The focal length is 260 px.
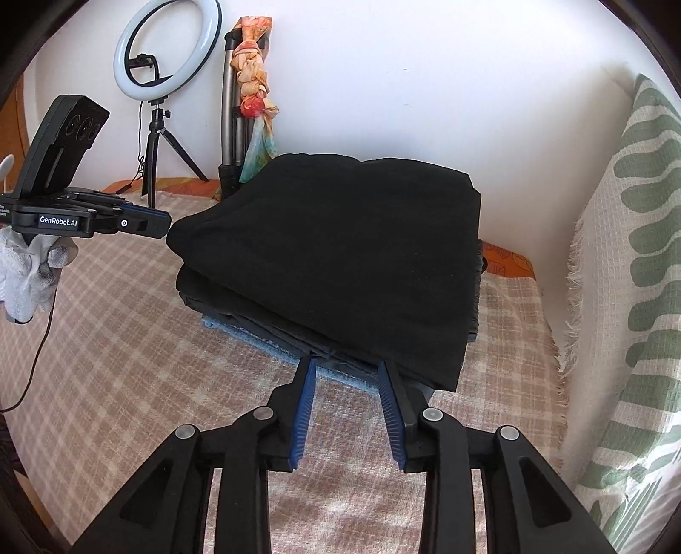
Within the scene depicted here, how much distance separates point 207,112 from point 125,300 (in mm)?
373

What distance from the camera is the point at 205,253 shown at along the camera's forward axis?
0.169m

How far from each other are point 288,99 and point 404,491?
1.634 feet

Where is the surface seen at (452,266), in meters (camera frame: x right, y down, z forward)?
(0.073, -0.020, 0.165)

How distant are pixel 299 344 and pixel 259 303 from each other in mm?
35

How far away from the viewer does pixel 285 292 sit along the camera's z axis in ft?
0.491

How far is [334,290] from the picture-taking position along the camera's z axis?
152mm

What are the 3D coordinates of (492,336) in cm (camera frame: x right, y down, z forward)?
(16.2, 4.4, 25.1)

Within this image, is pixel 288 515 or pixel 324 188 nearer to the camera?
pixel 288 515

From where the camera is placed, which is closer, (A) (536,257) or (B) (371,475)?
(B) (371,475)

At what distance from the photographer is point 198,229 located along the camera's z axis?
17.7cm

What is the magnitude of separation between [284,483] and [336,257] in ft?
0.538

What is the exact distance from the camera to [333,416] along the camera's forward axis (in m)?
0.189

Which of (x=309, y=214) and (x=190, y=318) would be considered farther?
(x=190, y=318)

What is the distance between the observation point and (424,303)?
0.479ft

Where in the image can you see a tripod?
[168, 51]

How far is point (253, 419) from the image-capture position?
69 mm

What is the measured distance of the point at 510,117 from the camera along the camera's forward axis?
0.775ft
